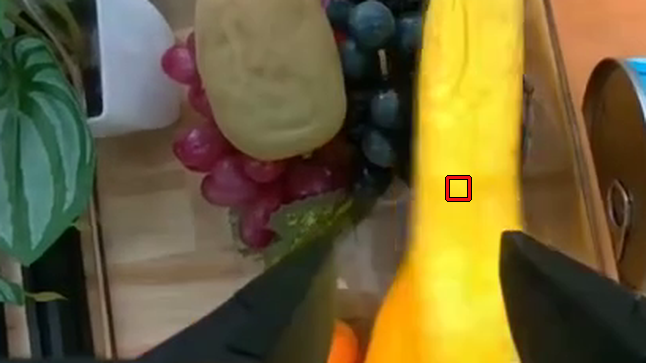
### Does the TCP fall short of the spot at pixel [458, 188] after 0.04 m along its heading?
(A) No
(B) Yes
B

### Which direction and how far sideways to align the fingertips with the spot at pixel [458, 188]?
Right: 0.017 m.

